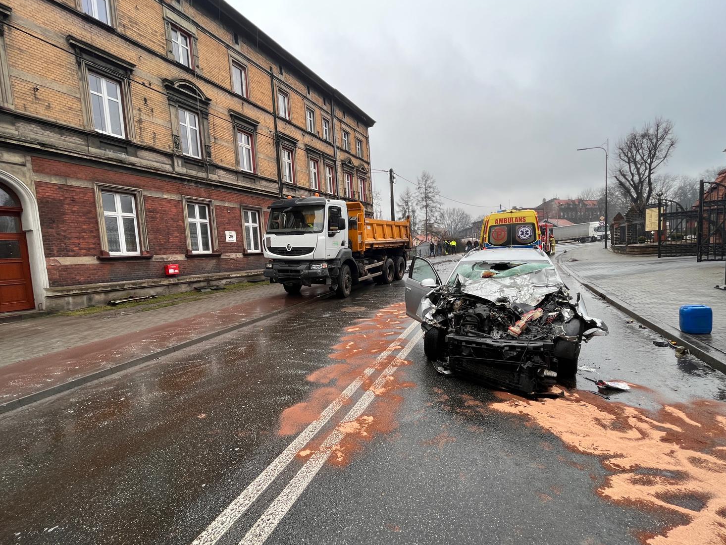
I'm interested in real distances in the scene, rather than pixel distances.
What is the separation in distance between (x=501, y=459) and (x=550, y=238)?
3352 cm

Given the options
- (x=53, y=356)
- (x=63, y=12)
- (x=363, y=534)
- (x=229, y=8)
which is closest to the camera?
(x=363, y=534)

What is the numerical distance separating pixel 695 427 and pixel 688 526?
5.03ft

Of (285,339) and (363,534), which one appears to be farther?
(285,339)

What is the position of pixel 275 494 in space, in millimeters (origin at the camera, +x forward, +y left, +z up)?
(2420, 594, -1504)

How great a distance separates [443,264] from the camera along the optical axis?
26.7 m

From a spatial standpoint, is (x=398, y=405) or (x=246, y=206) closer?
(x=398, y=405)

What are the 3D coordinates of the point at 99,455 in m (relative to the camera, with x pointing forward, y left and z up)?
(3.06, 2.27, -1.57)

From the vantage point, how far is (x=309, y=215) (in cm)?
1098

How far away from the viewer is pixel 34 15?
32.6 ft

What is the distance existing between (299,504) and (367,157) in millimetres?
31683

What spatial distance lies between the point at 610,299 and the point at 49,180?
50.7 feet

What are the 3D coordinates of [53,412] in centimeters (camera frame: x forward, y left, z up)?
(401, 350, -159)

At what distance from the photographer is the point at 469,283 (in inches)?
204

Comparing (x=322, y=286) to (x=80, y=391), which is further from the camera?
(x=322, y=286)

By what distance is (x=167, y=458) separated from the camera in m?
2.95

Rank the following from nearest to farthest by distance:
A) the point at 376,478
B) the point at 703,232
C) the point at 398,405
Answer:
1. the point at 376,478
2. the point at 398,405
3. the point at 703,232

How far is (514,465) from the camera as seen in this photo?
266 cm

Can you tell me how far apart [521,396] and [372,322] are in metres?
4.27

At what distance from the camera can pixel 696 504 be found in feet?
7.27

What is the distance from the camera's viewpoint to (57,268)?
10090mm

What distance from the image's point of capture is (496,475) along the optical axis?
8.37 feet

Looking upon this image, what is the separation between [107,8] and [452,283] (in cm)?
1471
